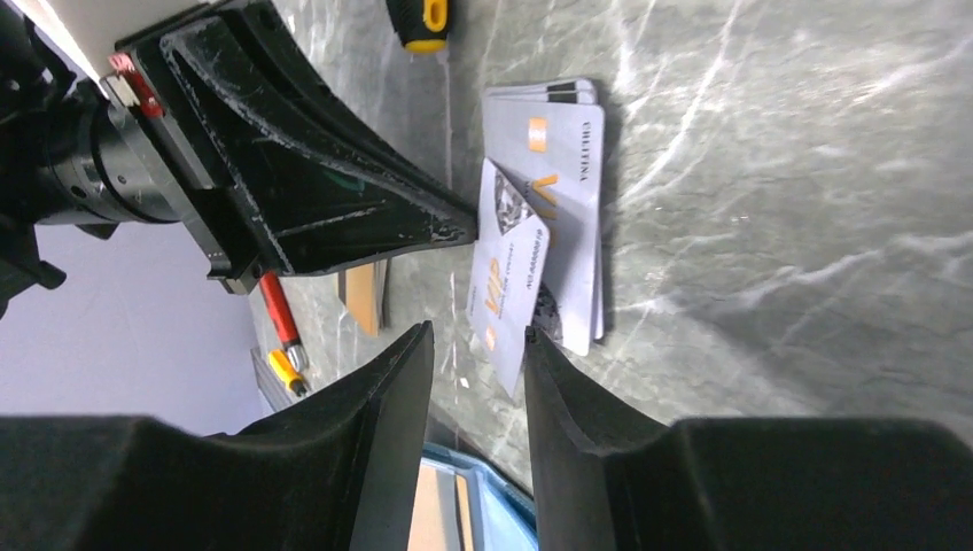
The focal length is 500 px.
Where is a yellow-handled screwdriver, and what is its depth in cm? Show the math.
Location: (417, 29)
Opposite edges: (392, 26), (449, 26)
Size in the image = 449 - 392 = 57 px
Real size ≈ 2.1 cm
Distance from the camera = focal length * real size / size in the image = 500 * 2.1 / 57 = 18.4 cm
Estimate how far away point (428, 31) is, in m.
0.186
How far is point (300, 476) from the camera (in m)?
0.049
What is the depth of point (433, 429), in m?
0.312
